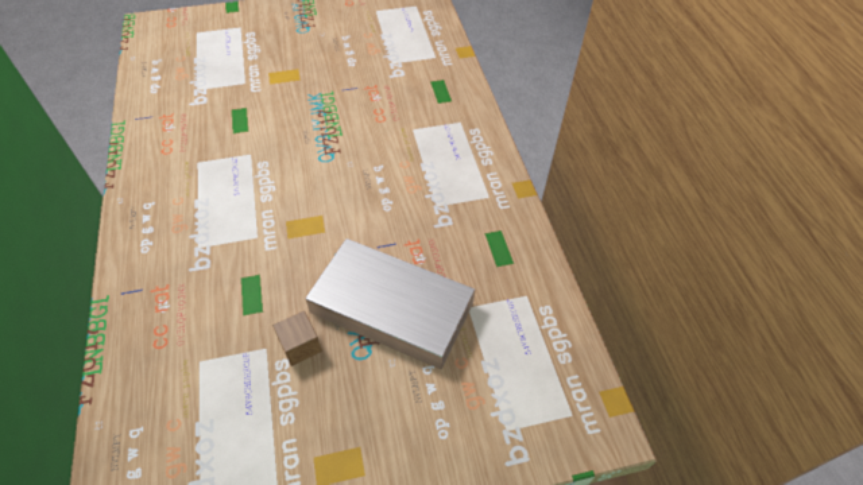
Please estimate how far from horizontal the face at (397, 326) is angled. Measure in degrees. about 0°
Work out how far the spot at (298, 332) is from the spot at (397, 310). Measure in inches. about 4 inches
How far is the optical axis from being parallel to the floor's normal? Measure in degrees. about 36°
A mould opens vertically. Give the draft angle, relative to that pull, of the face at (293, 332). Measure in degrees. about 90°
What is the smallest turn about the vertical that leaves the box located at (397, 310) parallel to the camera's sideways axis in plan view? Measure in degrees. about 25°
